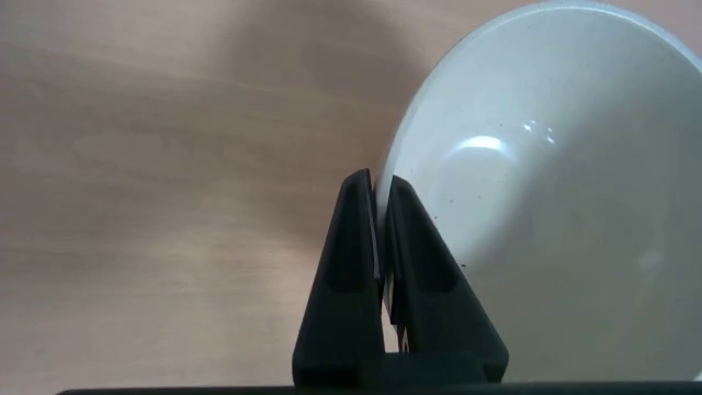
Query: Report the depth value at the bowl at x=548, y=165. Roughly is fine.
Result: 7 inches
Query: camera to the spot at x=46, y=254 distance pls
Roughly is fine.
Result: 6 inches
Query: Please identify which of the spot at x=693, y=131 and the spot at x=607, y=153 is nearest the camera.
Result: the spot at x=693, y=131
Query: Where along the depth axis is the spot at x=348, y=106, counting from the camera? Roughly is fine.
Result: 8 inches
